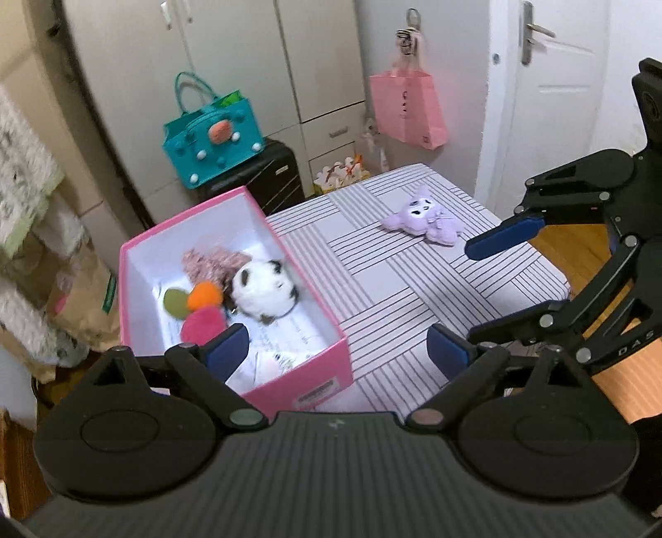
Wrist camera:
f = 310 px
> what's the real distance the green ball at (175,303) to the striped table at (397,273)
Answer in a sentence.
The vector from the green ball at (175,303) to the striped table at (397,273) has a length of 29.3 cm.
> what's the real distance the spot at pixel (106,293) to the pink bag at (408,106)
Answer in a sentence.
The vector from the spot at pixel (106,293) to the pink bag at (408,106) has a length of 126.4 cm.
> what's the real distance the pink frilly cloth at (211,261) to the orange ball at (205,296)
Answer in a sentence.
The vector from the pink frilly cloth at (211,261) to the orange ball at (205,296) has a length of 6.1 cm.
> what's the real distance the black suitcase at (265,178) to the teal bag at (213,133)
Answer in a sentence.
The vector from the black suitcase at (265,178) to the teal bag at (213,133) has a length of 24.1 cm.
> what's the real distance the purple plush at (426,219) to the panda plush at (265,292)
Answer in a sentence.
The vector from the purple plush at (426,219) to the panda plush at (265,292) has a length of 24.6 cm.
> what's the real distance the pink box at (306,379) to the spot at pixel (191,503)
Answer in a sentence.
The vector from the pink box at (306,379) to the spot at pixel (191,503) has a length of 21.4 cm.
